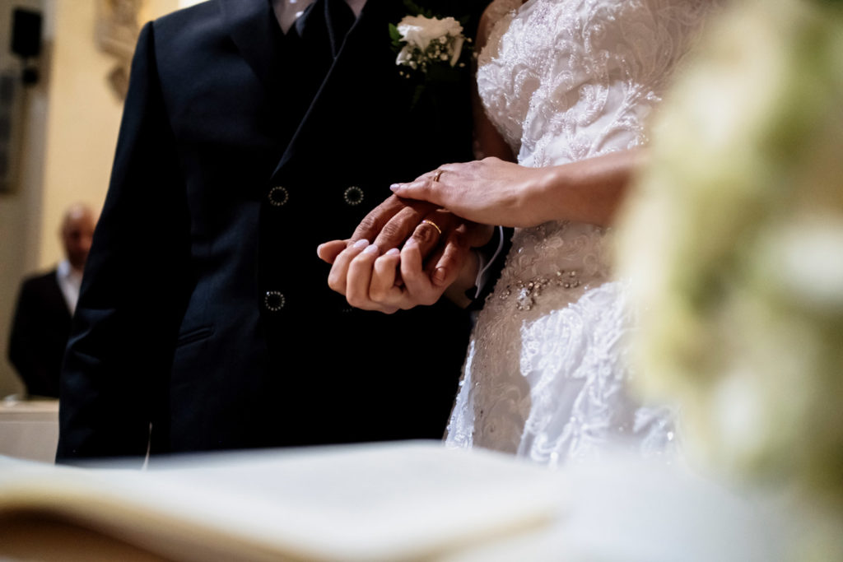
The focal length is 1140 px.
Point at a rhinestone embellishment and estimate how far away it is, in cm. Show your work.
Pixel: (537, 286)
Edge pixels: (500, 299), (578, 275)
Size in pixels = sqrt((578 - 500)^2 + (299 - 275)^2) = 82 px
Actual size: about 9.0 cm
Distance = focal length * actual size / size in pixels = 1140 * 9.0 / 82 = 125.1 cm
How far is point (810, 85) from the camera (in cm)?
58.0
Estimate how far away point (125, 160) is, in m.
1.648
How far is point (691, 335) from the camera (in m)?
0.591
